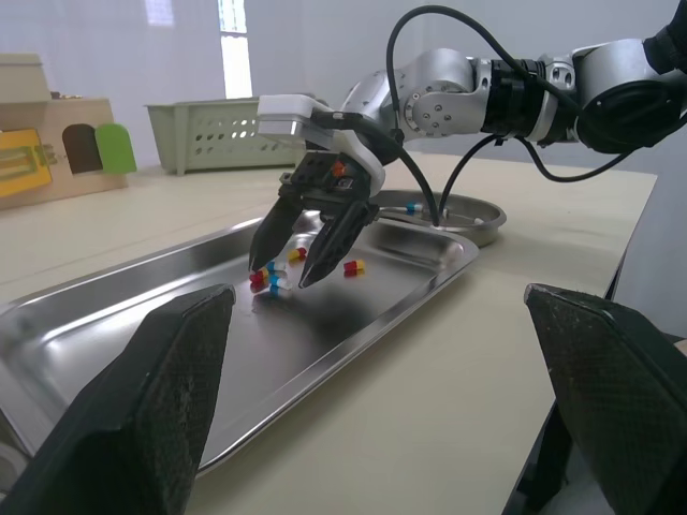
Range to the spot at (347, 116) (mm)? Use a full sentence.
The depth of the spot at (347, 116) is 285 mm.
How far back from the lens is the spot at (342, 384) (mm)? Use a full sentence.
The camera is separated from the spot at (342, 384) by 215 mm.
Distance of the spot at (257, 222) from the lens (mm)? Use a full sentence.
The distance from the camera to the spot at (257, 222) is 392 mm.
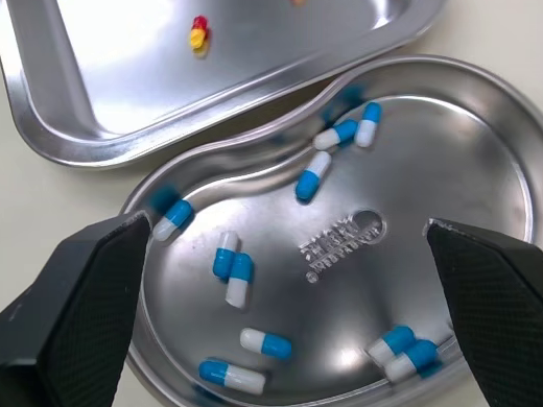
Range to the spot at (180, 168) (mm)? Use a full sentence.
The depth of the spot at (180, 168) is 162 mm.
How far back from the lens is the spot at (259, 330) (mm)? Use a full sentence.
The camera is separated from the spot at (259, 330) by 157 mm.
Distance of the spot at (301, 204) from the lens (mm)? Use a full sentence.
The distance from the camera to the spot at (301, 204) is 173 mm.
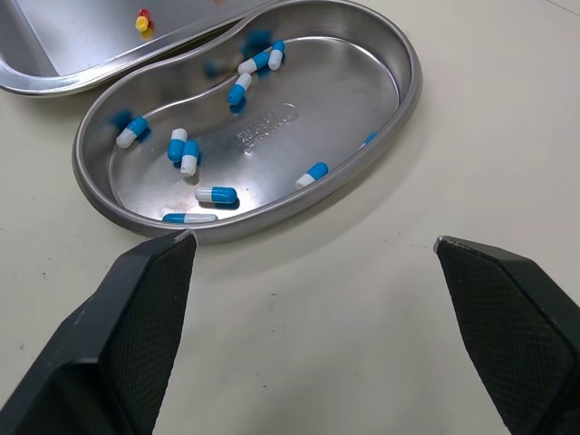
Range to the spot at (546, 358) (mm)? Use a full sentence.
The depth of the spot at (546, 358) is 60 mm.
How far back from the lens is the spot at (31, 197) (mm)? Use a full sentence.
The camera is separated from the spot at (31, 197) by 175 mm.
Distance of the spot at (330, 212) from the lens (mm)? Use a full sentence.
The distance from the camera to the spot at (330, 212) is 159 mm.
